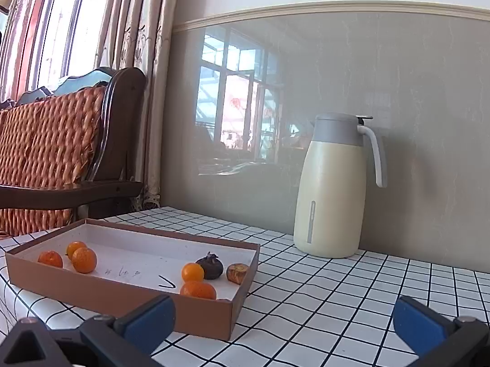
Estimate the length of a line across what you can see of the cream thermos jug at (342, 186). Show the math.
Physical size ≈ 27.6 cm
Edges: (328, 257), (356, 116)
Apparent size = √((356 - 328)² + (257 - 116)²) = 144 px
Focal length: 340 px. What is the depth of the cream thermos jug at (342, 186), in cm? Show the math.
Depth = focal length · physical size / apparent size = 340 · 27.6 / 144 = 65.2 cm
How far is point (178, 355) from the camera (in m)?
0.306
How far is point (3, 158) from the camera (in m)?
1.125
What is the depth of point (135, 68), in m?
0.862
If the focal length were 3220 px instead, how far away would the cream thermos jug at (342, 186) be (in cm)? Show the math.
Depth = focal length · physical size / apparent size = 3220 · 27.6 / 144 = 617.2 cm
